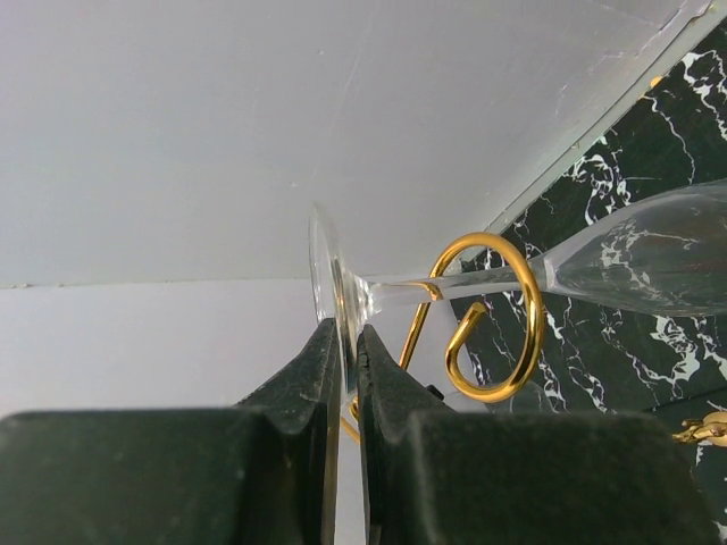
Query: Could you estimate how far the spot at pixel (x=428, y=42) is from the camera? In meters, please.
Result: Approximately 0.331 m
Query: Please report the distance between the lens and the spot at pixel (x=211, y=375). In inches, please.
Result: Approximately 19.8 in
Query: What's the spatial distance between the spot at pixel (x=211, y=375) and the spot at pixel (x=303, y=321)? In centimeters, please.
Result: Approximately 13.0 cm
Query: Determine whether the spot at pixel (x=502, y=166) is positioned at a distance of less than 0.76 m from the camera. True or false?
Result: True
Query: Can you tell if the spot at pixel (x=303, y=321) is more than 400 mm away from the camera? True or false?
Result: True
